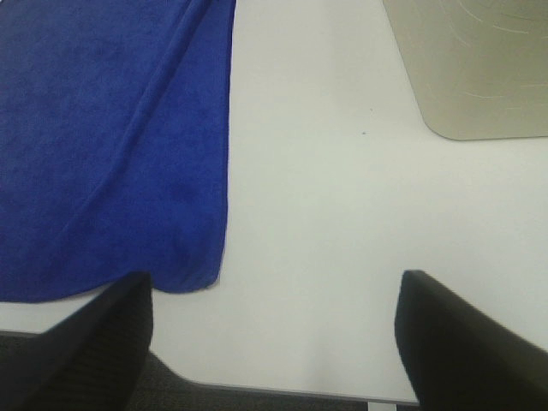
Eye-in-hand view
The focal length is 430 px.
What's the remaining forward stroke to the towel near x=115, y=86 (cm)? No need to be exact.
37 centimeters
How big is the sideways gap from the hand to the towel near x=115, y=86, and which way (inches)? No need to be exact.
left: 6 inches
